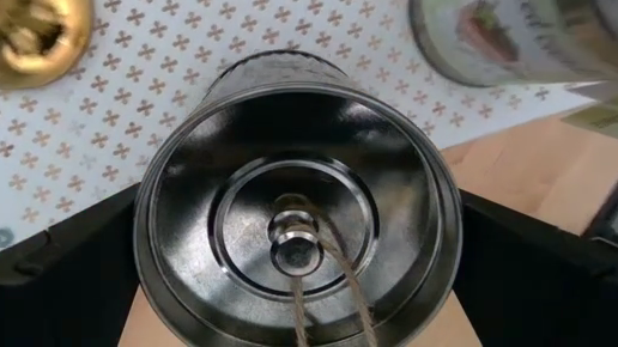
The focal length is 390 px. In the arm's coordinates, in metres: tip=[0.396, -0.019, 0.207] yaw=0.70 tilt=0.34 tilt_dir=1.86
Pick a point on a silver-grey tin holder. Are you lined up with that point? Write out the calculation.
Silver-grey tin holder: at (296, 227)
Spot straight below the gripper: (293, 203)
Error right in the picture ≈ -0.006 m
Error up in the picture ≈ 0.001 m
Picture right, in the arm's axes = (cos(yaw), sin(yaw)) = (cos(0.70), sin(0.70)) = (0.765, 0.644)
Picture up, in the arm's axes = (-sin(yaw), cos(yaw)) = (-0.644, 0.765)
Move = error right * picture right + error up * picture up = -0.006 * (0.765, 0.644) + 0.001 * (-0.644, 0.765) = (-0.005, -0.003) m
Goal = tip + move = (0.396, -0.019) + (-0.005, -0.003) = (0.391, -0.022) m
Length of the move = sqrt((-0.005)^2 + (-0.003)^2) = 0.006 m
Lined up (within 0.02 m)? 0.006 < 0.02, so yes
